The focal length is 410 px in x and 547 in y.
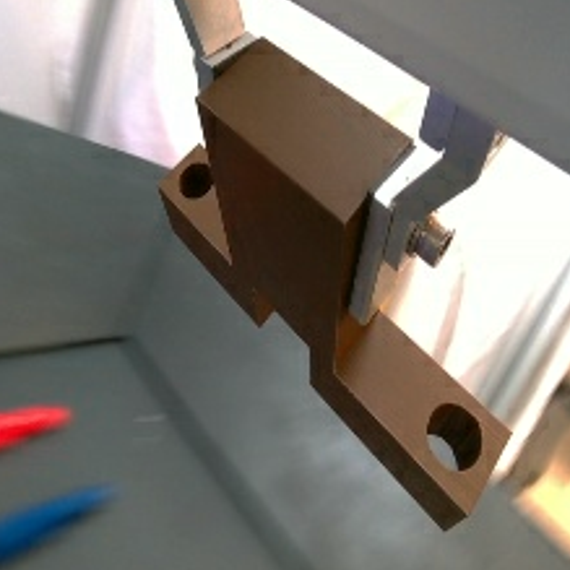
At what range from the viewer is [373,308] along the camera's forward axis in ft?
0.44

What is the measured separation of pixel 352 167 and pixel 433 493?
0.10m

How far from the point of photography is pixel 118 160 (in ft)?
1.89

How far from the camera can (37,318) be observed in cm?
45.4

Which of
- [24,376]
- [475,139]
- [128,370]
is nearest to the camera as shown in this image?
[475,139]

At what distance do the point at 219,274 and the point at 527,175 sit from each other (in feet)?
1.51

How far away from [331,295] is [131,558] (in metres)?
0.31

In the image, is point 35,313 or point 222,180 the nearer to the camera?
point 222,180

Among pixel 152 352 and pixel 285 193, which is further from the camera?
pixel 152 352

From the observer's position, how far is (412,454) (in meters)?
0.15

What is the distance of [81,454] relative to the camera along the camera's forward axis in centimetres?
39.1

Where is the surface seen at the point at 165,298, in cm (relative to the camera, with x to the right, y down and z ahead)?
(-17.8, 1.5, 59.8)

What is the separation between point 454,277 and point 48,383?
513 millimetres

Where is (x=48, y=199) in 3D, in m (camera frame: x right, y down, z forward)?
(-0.285, -0.078, 0.481)

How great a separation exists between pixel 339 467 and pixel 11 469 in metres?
0.34

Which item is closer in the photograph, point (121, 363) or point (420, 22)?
point (420, 22)

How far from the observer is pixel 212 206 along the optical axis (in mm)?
208

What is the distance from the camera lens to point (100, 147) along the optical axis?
0.55m

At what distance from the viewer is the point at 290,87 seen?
0.433 feet

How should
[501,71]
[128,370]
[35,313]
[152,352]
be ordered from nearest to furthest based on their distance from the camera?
[501,71] < [35,313] < [128,370] < [152,352]

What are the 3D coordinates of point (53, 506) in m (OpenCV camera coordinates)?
(-0.187, 0.134, 0.314)

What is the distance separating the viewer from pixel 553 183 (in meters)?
0.50

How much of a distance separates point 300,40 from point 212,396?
47.5cm
